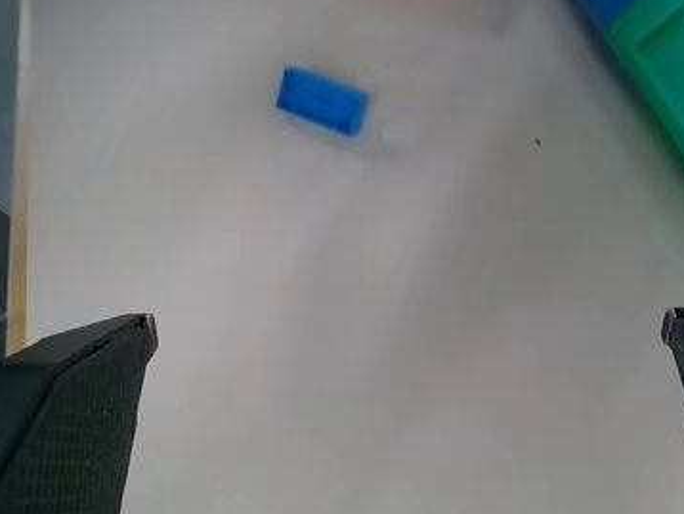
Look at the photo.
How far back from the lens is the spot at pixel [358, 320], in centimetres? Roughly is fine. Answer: I'd say 24 centimetres.
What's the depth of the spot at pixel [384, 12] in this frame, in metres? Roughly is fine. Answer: Estimated at 0.33 metres.
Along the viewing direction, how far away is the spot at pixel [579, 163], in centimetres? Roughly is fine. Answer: I'd say 28 centimetres.
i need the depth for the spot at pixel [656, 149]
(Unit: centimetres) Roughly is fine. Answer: About 28 centimetres.
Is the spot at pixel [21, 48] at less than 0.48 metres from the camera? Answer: Yes
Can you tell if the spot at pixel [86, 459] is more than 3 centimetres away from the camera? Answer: Yes
